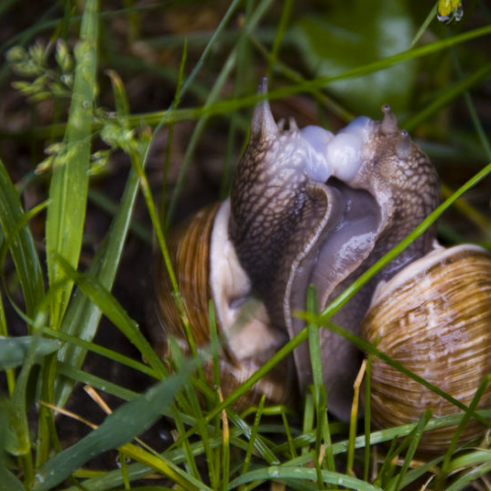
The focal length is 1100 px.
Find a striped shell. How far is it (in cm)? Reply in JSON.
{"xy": [446, 342], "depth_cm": 19.6}
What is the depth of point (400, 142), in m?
0.203
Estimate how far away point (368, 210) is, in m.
0.212
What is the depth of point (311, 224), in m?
0.210
